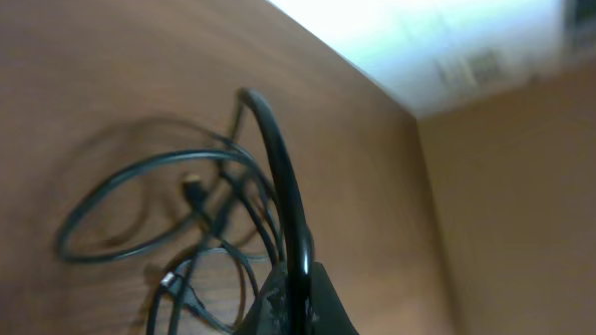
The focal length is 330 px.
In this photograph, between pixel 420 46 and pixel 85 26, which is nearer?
pixel 85 26

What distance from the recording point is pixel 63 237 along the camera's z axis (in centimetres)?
21.9

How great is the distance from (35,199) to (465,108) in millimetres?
972

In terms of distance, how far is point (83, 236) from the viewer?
22.9 cm

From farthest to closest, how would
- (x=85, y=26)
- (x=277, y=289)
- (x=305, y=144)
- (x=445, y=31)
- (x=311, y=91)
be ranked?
(x=445, y=31), (x=311, y=91), (x=305, y=144), (x=85, y=26), (x=277, y=289)

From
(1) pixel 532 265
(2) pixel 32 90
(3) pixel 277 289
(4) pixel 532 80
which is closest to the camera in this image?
(3) pixel 277 289

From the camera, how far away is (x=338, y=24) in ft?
1.829

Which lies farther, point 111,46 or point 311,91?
point 311,91

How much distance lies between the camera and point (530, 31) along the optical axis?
2.050 feet

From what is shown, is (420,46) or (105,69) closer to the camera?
(105,69)

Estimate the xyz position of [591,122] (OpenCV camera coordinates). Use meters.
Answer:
(0.683, -0.104, 0.735)

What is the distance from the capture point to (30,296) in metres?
0.199

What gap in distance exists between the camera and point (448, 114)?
940mm

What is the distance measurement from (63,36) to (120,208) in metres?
0.138

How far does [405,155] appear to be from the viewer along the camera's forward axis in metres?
0.813

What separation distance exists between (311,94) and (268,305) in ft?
1.558

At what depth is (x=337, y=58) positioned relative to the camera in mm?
633

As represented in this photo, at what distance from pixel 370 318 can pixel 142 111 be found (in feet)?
1.400

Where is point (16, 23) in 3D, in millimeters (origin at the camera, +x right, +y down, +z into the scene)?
(-196, -100, 228)

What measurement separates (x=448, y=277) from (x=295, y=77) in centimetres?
67.6

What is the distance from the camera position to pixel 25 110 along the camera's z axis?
0.220 meters

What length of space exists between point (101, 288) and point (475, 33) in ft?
2.310

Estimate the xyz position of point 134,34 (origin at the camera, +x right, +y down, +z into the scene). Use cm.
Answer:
(-14.9, -12.2, 29.7)
